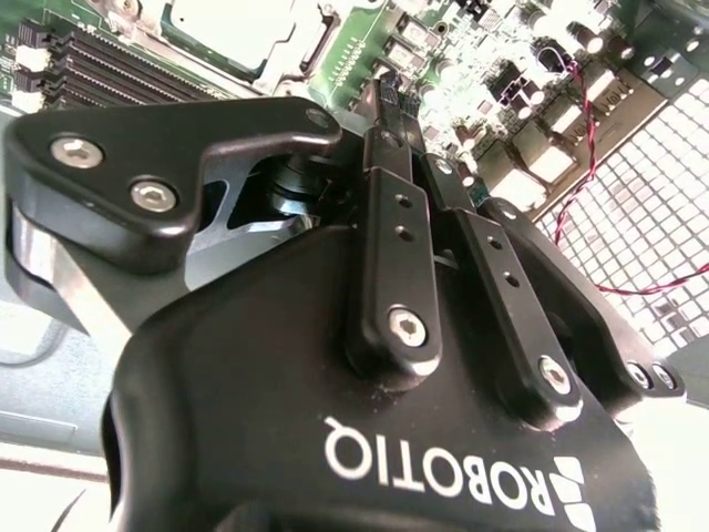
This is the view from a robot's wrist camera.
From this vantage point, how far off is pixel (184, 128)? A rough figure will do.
79 mm
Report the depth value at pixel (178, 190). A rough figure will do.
68 mm
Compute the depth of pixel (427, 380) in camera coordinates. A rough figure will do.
63 mm
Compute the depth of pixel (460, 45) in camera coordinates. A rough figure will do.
181 mm
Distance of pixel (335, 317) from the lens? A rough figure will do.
66 mm
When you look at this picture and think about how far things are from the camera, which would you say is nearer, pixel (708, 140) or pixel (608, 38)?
Pixel (708, 140)
